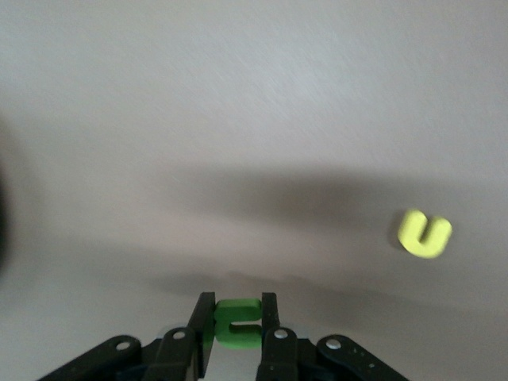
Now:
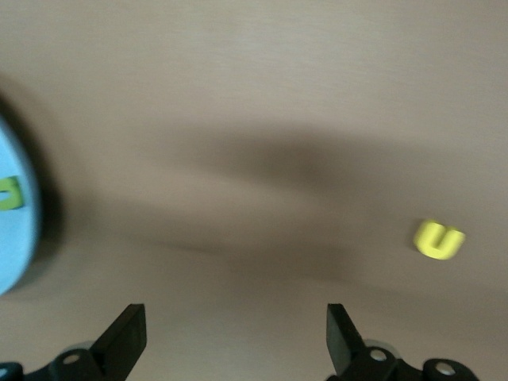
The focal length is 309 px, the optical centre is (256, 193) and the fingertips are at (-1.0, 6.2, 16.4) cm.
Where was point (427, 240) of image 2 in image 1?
[410, 234]
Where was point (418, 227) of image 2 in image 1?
[401, 220]
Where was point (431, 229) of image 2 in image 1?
[413, 220]
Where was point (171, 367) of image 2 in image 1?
out of view
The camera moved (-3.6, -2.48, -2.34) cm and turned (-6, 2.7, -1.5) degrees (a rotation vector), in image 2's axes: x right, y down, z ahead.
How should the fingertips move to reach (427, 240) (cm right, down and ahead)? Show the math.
Match in image 1: (410, 234)
Lens distortion: small
Without the rotation = (410, 234) rotated by (6, -2.7, 1.5) degrees = (390, 205)
Parallax in x = 390 − 427 = -37 px
Pixels from centre = 390 − 256 = 134 px
Depth = (focal length × move right − pixels from centre × move ahead) / parallax = (309 × (-3.6) − 134 × (-2.34)) / (-37) = (-1112.4 − (-313.56)) / (-37) = -798.84 / (-37) = 21.6 cm
Right of the camera = (x − centre x) × depth / focal length = (427 − 256) × 21.6 / 309 = 12.0 cm
Down from the camera = (y − centre y) × depth / focal length = (240 − 193) × 21.6 / 309 = 3.3 cm
From the fingertips = (right, down, depth) − fingertips = (12.0, 3.3, 21.6) − (-1.0, 6.2, 16.4) = (13.0, -2.9, 5.2) cm
Between the fingers? no
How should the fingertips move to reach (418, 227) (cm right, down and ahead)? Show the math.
Match in image 1: (401, 220)
Lens distortion: small
Without the rotation = (401, 220) rotated by (6, -2.7, 1.5) degrees = (383, 191)
Parallax in y = 191 − 227 = -36 px
Pixels from centre = 191 − 193 = -2 px
Depth = (focal length × move down − pixels from centre × move ahead) / parallax = (309 × (-2.48) − (-2) × (-2.34)) / (-36) = (-766.32 − 4.68) / (-36) = -771 / (-36) = 21.4 cm
Right of the camera ≈ 11.4 cm
Down from the camera ≈ 2.3 cm
From the fingertips = (right, down, depth) − fingertips = (11.4, 2.3, 21.4) − (-1.0, 6.2, 16.4) = (12.4, -3.9, 5.0) cm
Between the fingers? no
